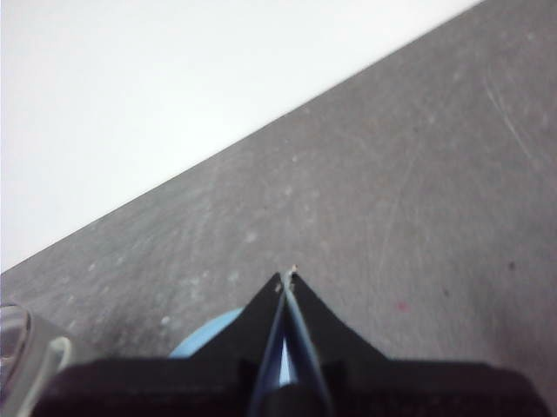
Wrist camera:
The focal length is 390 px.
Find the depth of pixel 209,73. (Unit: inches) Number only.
28.8
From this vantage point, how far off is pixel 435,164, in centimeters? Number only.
43.3
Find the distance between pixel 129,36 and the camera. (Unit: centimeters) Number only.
68.9
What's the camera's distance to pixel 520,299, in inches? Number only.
11.1
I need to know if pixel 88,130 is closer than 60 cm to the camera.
nope
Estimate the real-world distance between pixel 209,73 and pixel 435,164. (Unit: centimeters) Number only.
47.3
